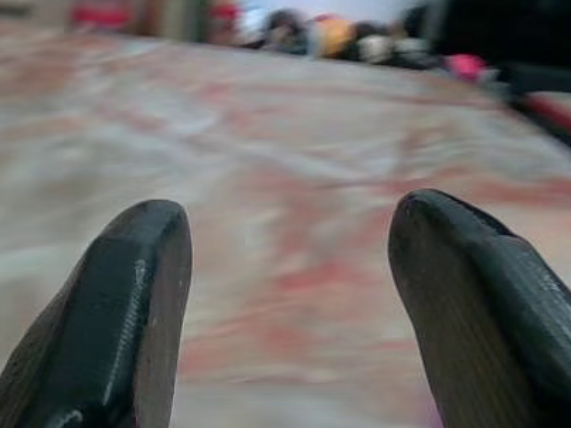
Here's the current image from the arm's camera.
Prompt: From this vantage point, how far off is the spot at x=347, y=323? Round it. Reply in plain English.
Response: The spot at x=347, y=323 appears at a camera distance of 31cm.

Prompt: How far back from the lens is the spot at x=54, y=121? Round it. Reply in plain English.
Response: From the look of it, the spot at x=54, y=121 is 48cm from the camera.

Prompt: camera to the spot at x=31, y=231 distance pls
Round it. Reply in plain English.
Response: The distance from the camera to the spot at x=31, y=231 is 33cm.

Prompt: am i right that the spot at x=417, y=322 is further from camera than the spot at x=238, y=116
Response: no

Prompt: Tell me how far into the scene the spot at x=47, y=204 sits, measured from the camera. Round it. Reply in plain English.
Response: The spot at x=47, y=204 is at a depth of 36cm.

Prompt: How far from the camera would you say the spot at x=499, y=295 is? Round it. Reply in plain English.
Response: The spot at x=499, y=295 is at a depth of 7cm.

